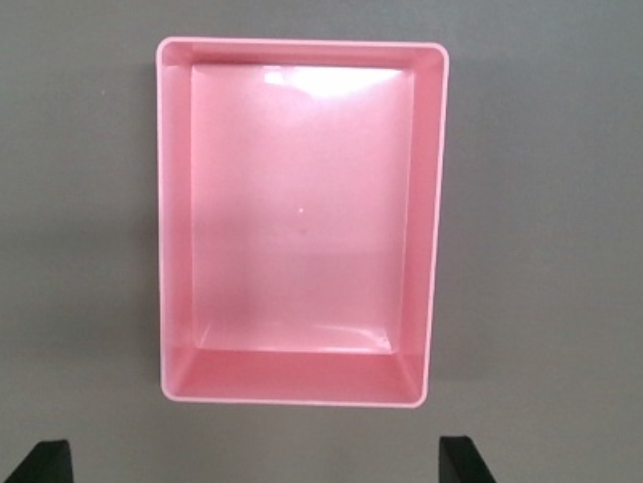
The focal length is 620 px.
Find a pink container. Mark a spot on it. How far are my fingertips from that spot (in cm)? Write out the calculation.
Where the fingertips would meet: at (256, 448), depth ≈ 16.4 cm
Pink container: at (302, 146), depth ≈ 61.9 cm
Forward = object depth - fingertip depth = 61.9 - 16.4 = 45.5 cm
Right of the fingertips ≈ 1.6 cm
Down from the fingertips ≈ -13.5 cm
Straight-line distance = sqrt(forward^2 + right^2 + down^2) = sqrt(45.5^2 + 1.6^2 + (-13.5)^2) = 47.5 cm
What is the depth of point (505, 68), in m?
0.60
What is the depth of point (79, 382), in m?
0.67
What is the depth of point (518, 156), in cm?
61.6
